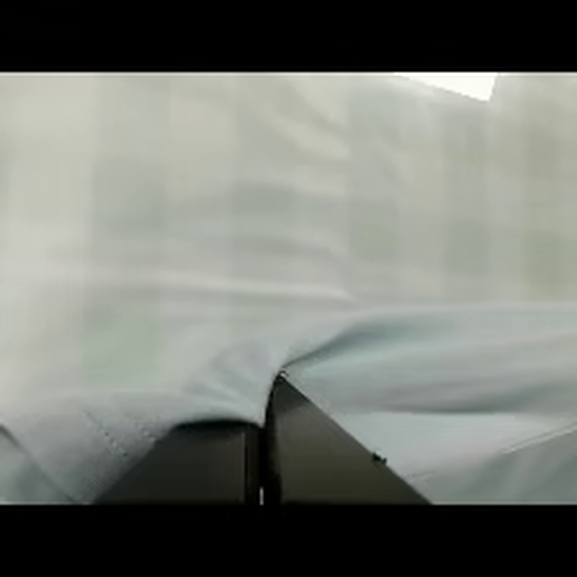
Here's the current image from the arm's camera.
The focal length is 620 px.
The spot at (117, 114) or the spot at (426, 117), which one's closer? The spot at (117, 114)
The spot at (320, 212) or the spot at (127, 289), which one's closer? The spot at (127, 289)
camera to the spot at (238, 258) distance pls
Measure in millimeters. No need to be exact. Approx. 345mm
Could you estimate how far the spot at (202, 215) is from the camera (millimeters)? No need to be exact. Approx. 339mm
how far between the spot at (75, 130) and the spot at (202, 215)
Measure in millimeters. No need to be exact. Approx. 77mm
I need the actual distance from the spot at (426, 117) to the spot at (238, 258), not the on-screen one. Measure in millimeters. No need to be exact. Approx. 176mm
distance from camera to the spot at (75, 130) (millimeters)? No need to be exact. Approx. 315mm
